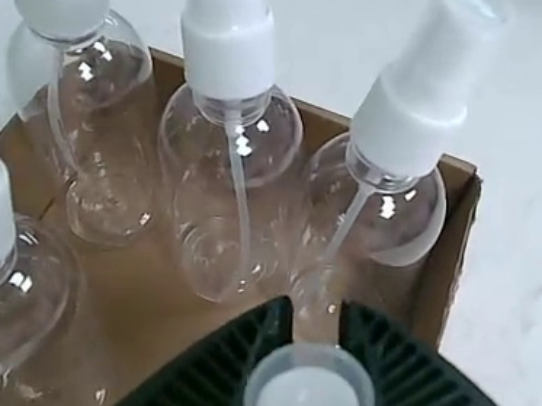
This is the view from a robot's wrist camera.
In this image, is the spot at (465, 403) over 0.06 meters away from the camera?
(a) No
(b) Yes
b

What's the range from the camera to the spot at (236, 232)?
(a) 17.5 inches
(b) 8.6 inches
b

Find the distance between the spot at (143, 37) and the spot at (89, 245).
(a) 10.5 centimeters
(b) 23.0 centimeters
a

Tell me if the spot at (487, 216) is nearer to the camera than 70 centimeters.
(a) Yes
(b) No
a

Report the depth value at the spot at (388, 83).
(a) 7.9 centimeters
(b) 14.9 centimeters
b

